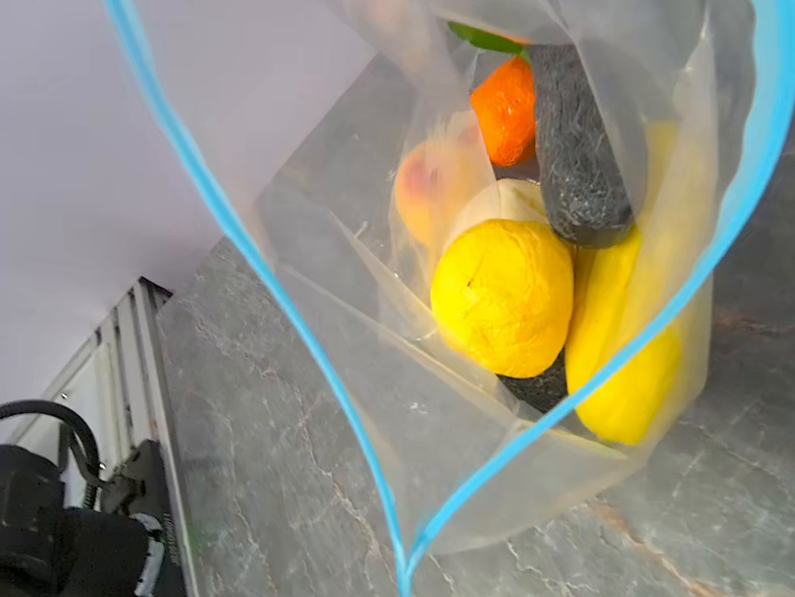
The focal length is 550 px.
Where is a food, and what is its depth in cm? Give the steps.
Pixel: (502, 291)
Endpoints: (431, 287), (572, 306)
Size in pixels = √((572 - 431)² + (306 - 287)²) = 142 px
Actual size ≈ 4.8 cm
Depth = focal length · actual size / size in pixels = 550 · 4.8 / 142 = 18.6 cm
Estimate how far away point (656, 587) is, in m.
0.227
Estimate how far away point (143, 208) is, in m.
0.585
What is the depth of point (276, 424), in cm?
40.1
